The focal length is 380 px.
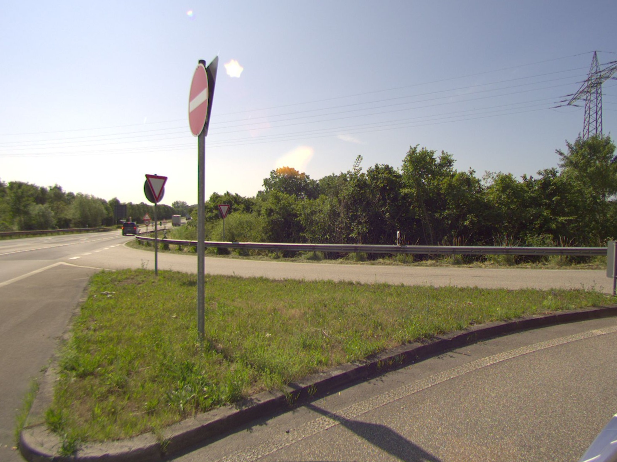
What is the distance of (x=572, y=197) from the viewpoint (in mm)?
22660

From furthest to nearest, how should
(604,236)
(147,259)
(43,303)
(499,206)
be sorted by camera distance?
(604,236) → (499,206) → (147,259) → (43,303)

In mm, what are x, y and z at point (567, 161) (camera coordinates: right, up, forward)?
(18132, 4724, 26265)

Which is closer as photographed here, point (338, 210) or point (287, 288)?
point (287, 288)

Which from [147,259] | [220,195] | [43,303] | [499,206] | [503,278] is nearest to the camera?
[43,303]

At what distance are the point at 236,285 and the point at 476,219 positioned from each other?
52.9 feet

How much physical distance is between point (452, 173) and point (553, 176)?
20.8 feet

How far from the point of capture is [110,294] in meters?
7.52

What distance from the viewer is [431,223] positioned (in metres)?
23.5

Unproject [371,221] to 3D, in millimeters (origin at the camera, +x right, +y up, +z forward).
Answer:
(4109, 590, 24906)

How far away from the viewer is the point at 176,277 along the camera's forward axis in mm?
10443

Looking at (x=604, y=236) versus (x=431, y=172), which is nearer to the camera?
(x=431, y=172)

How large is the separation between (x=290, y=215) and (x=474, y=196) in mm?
13079

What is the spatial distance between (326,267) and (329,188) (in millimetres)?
11232

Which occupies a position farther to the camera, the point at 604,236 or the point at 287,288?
the point at 604,236

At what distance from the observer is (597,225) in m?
24.7

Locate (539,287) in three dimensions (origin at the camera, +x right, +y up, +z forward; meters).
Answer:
(5.71, -1.35, 9.30)

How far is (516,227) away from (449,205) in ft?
14.3

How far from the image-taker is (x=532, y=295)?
7319 mm

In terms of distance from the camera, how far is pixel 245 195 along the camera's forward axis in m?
55.6

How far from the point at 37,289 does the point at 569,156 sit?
30.3 m

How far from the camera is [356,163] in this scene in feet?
72.9

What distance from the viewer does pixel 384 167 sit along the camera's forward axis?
2262 centimetres
